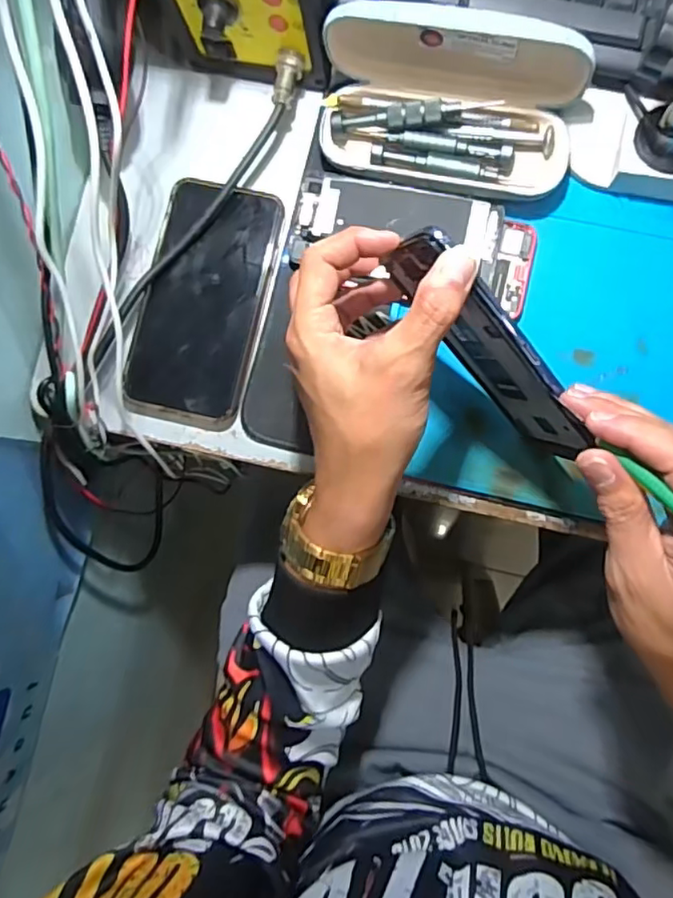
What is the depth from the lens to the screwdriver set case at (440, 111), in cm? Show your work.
Edge pixels: (327, 58), (595, 58)
Real span across the line of sight ≈ 16.6 cm
Span in the image = 595 - 327 = 268 px
Focal length ≈ 610 px
Distance from the camera = focal length × real span / span in the image = 610 × 16.6 / 268 = 37.8 cm
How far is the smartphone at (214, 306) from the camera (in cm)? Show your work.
Edge pixels: (235, 191), (179, 422)
Real span across the line of sight ≈ 15.9 cm
Span in the image = √((235 - 179)² + (422 - 191)²) = 238 px
Distance from the camera = focal length × real span / span in the image = 610 × 15.9 / 238 = 40.8 cm
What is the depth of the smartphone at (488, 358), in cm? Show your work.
Edge pixels: (403, 240), (578, 455)
Real span across the line of sight ≈ 15.2 cm
Span in the image = √((578 - 403)² + (455 - 240)²) = 277 px
Distance from the camera = focal length × real span / span in the image = 610 × 15.2 / 277 = 33.5 cm
